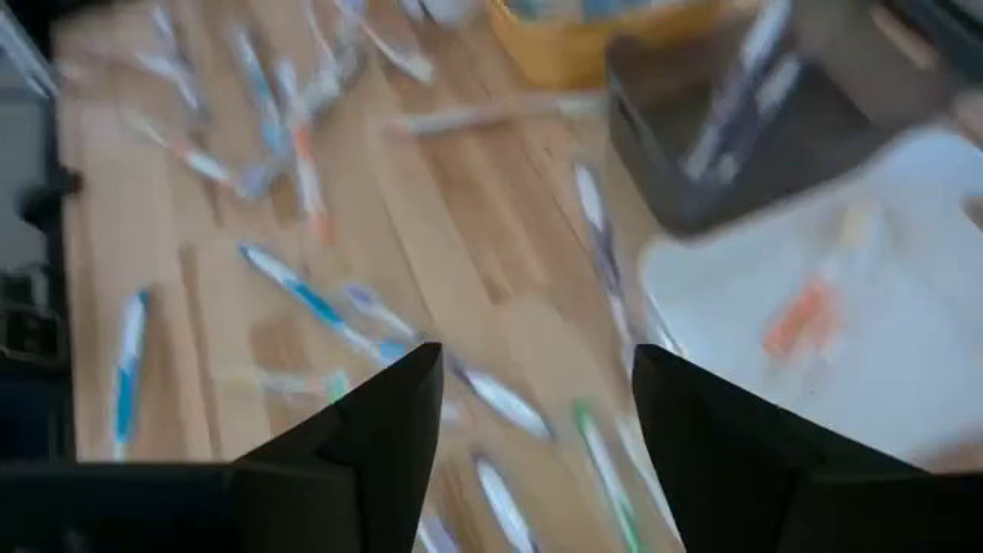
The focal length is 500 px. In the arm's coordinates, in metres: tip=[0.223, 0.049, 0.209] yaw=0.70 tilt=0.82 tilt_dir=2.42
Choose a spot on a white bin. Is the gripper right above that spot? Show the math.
White bin: at (860, 321)
Going straight down, the gripper lands at: (566, 463)
Error right in the image: about 0.190 m
Error up in the image: about 0.082 m
Image right, in the arm's axes = (cos(yaw), sin(yaw)) = (cos(0.70), sin(0.70)) = (0.765, 0.644)
Image up, in the arm's axes = (-sin(yaw), cos(yaw)) = (-0.644, 0.765)
Move = error right * image right + error up * image up = 0.190 * (0.765, 0.644) + 0.082 * (-0.644, 0.765) = (0.093, 0.185) m
Target = tip + move = (0.223, 0.049) + (0.093, 0.185) = (0.316, 0.234) m
Distance to move = sqrt(0.093^2 + 0.185^2) = 0.207 m
Lined up (within 0.02 m)? 0.207 >= 0.02, so no
